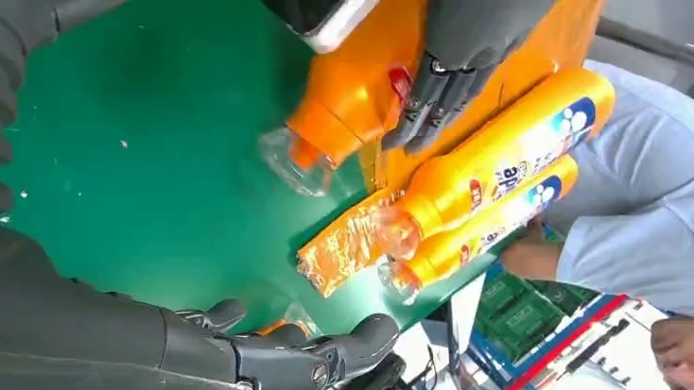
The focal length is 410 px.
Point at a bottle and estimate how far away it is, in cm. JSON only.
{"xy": [467, 178], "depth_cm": 41.7}
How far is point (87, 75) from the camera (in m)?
0.23
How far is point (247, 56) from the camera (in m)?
0.27
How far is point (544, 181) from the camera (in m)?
0.51
